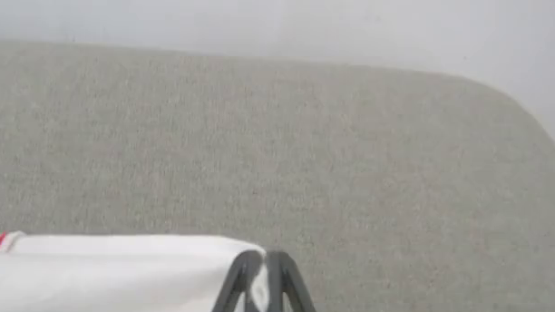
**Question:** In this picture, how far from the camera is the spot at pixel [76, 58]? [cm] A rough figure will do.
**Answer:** 36

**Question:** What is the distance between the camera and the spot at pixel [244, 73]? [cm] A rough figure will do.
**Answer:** 38

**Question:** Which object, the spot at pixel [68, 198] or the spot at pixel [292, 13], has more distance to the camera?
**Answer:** spot at pixel [292, 13]

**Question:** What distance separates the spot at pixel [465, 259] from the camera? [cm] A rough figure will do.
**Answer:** 26

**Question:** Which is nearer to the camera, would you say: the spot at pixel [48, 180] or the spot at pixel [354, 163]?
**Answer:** spot at pixel [48, 180]

